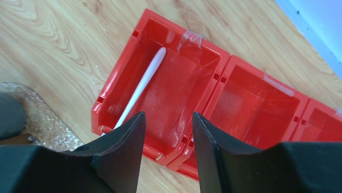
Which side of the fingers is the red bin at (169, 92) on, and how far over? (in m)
right by 0.006 metres
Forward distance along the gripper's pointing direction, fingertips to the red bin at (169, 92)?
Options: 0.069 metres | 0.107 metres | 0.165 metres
0.107 metres
